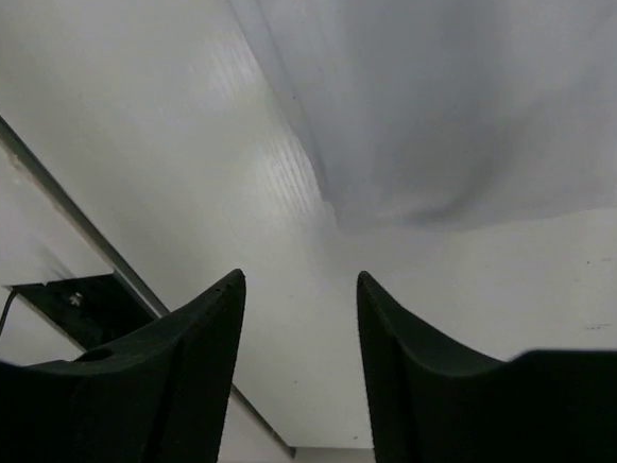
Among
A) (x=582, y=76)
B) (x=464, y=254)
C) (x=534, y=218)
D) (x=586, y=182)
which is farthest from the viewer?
(x=464, y=254)

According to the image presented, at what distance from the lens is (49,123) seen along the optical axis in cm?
24.8

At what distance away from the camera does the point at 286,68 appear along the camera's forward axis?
20.0 centimetres

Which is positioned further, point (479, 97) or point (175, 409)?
point (479, 97)

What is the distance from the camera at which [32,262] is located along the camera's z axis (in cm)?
34.2

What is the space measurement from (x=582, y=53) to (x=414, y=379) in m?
0.18

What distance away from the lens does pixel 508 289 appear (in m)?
0.28

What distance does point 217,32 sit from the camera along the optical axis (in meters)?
0.19

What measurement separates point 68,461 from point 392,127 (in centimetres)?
19.5

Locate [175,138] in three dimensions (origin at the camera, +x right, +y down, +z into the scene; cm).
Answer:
(-7.6, -5.3, 24.0)

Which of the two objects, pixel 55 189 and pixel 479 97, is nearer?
pixel 479 97

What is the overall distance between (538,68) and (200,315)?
0.18 metres

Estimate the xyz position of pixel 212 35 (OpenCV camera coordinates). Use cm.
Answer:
(-4.5, -9.3, 19.5)

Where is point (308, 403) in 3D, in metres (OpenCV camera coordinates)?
(0.000, 0.185, 0.452)

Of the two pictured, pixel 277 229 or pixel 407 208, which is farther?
pixel 277 229

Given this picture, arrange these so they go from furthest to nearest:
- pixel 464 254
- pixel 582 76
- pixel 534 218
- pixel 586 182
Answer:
pixel 464 254
pixel 534 218
pixel 586 182
pixel 582 76

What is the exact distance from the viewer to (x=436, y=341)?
0.08m

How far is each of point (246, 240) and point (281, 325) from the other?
0.10 meters

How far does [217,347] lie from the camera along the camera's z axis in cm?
11.0

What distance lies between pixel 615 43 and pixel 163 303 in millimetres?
350

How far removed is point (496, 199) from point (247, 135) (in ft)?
0.47

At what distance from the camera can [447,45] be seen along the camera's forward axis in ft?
0.59

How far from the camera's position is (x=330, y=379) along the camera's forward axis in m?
0.41
